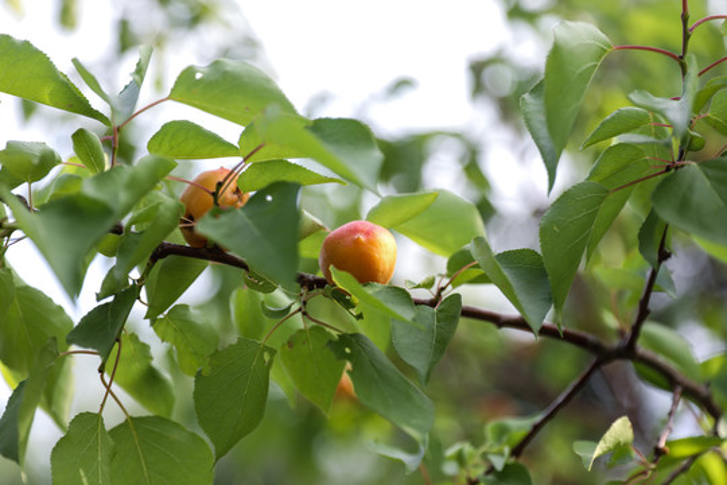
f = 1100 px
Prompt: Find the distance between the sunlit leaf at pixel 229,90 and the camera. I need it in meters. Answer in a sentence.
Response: From the viewpoint of this photo, the sunlit leaf at pixel 229,90 is 0.545m away.

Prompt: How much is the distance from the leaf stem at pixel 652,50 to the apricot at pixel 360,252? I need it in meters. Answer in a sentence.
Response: The vector from the leaf stem at pixel 652,50 to the apricot at pixel 360,252 has a length of 0.173m.

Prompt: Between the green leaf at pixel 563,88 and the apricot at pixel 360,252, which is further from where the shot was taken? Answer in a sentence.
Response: Measured from the camera, the farther of the apricot at pixel 360,252 and the green leaf at pixel 563,88 is the apricot.

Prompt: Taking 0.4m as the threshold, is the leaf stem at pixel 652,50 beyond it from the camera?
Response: Yes.

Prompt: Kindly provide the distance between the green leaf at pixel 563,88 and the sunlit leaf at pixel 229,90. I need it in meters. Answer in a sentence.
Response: The estimated distance from the sunlit leaf at pixel 229,90 to the green leaf at pixel 563,88 is 0.167m.

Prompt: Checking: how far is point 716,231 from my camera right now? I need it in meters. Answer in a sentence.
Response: Point 716,231 has a depth from the camera of 0.482m.

